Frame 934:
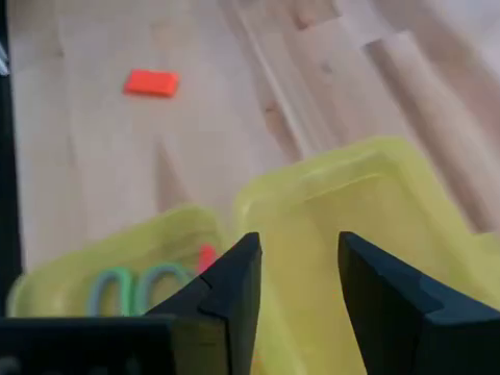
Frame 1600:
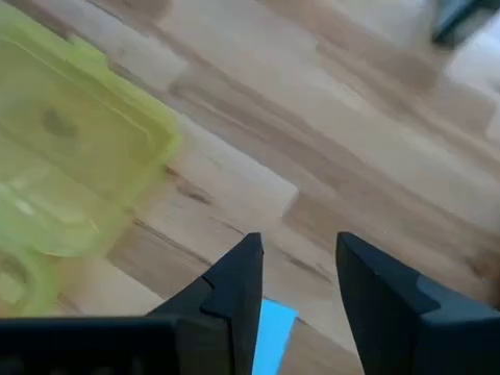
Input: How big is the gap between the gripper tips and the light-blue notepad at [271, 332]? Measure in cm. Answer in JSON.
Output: {"answer_cm": 17.4}
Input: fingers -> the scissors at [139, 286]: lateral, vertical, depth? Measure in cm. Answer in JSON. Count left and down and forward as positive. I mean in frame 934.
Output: {"left_cm": 10.5, "down_cm": 9.2, "forward_cm": 10.1}
